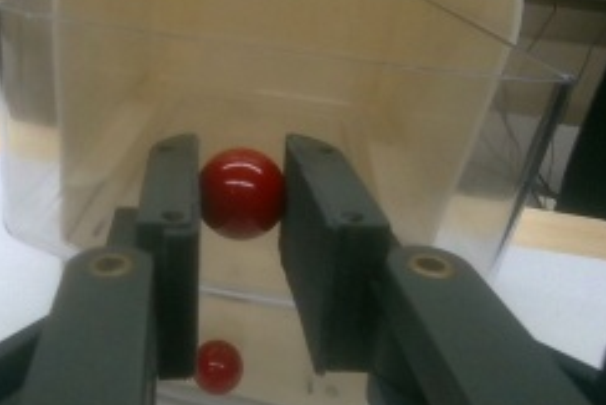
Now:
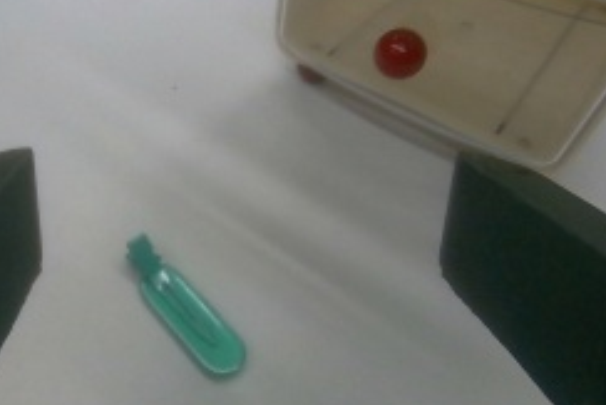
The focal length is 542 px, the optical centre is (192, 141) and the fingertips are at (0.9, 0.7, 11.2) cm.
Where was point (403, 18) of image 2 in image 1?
[212, 329]
